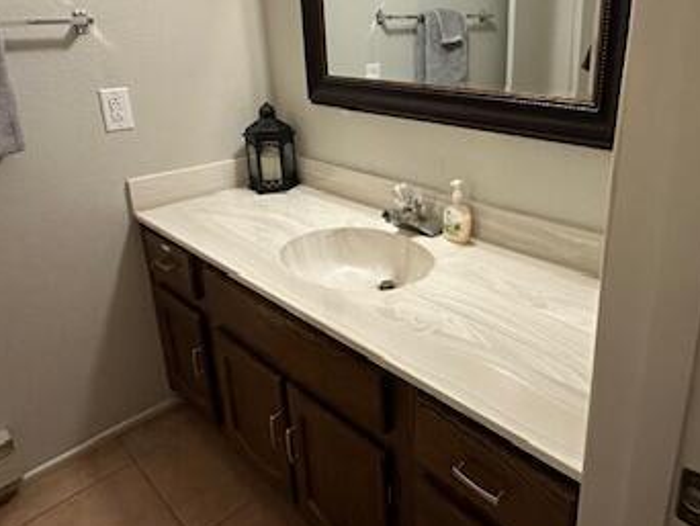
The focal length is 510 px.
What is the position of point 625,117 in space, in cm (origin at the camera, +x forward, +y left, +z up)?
(37, -22, 12)

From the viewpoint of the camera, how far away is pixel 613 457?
1.68 ft

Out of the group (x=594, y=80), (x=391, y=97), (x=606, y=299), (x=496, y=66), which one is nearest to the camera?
(x=606, y=299)

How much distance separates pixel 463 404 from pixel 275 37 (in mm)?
1425

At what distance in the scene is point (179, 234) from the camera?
149cm

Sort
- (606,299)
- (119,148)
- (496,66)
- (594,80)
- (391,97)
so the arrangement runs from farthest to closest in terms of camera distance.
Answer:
(119,148)
(391,97)
(496,66)
(594,80)
(606,299)

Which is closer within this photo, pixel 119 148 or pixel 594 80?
pixel 594 80

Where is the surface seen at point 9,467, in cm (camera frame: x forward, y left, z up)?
(172, 95, -56)

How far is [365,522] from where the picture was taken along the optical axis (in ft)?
3.86

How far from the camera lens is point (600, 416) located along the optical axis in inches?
19.9

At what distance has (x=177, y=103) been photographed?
5.46 feet

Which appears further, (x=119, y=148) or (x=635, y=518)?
(x=119, y=148)

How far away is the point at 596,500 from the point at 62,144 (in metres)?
1.56

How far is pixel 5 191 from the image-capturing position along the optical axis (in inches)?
59.1

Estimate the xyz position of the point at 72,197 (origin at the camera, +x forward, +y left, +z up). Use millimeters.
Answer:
(1599, 783, 208)

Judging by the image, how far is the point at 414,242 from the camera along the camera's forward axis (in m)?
1.34

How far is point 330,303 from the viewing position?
1070mm

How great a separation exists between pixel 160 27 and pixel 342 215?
791mm

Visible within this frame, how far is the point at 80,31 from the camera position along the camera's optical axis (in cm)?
145

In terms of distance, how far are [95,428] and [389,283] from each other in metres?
1.16

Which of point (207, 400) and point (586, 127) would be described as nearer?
point (586, 127)

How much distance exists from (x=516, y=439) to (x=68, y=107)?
1.44 m

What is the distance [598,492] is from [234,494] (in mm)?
1382
